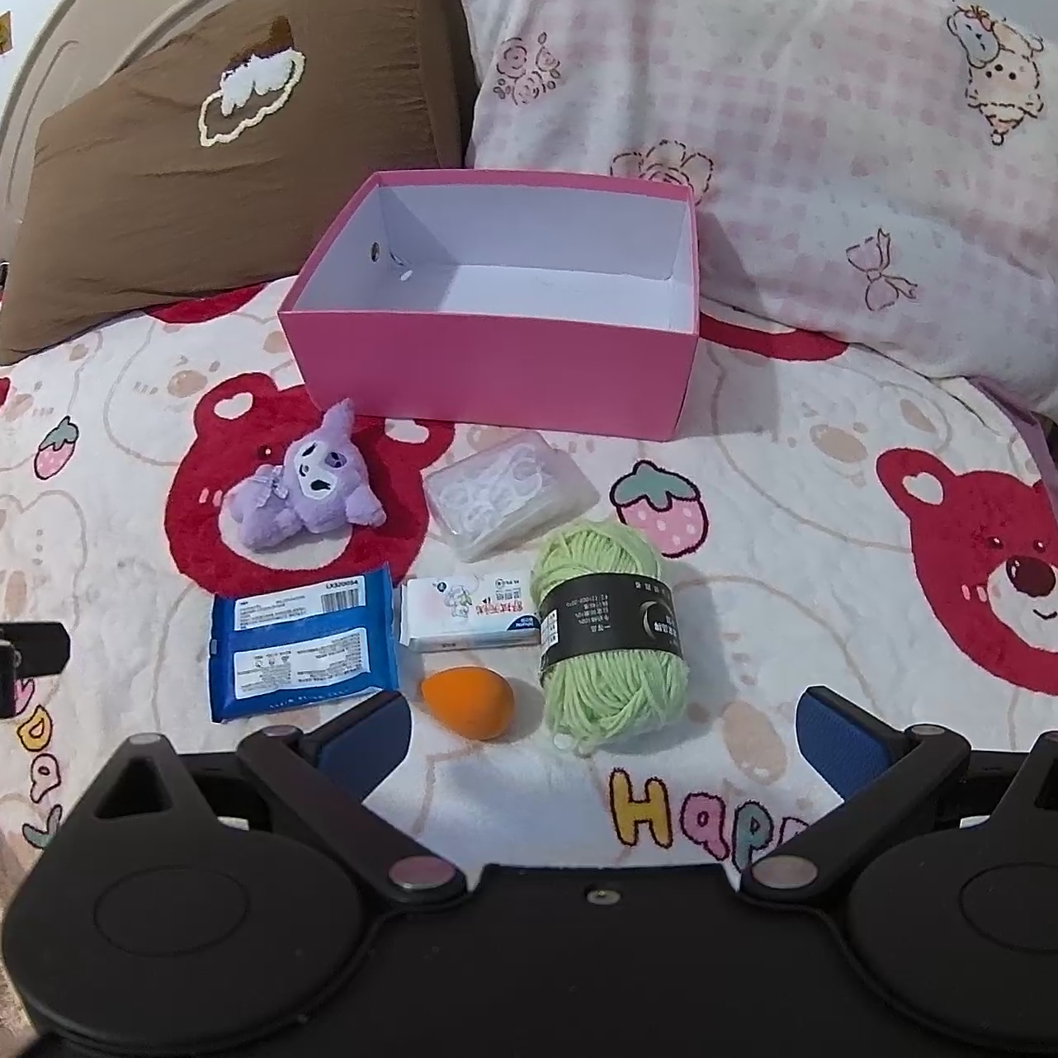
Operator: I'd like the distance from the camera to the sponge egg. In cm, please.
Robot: 28.3
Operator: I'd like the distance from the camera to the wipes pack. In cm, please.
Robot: 30.1
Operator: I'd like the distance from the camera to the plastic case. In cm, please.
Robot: 35.3
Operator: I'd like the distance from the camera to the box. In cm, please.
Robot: 35.7
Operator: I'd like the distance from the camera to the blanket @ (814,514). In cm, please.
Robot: 37.3
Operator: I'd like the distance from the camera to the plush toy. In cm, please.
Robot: 33.2
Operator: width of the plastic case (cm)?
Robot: 6.0
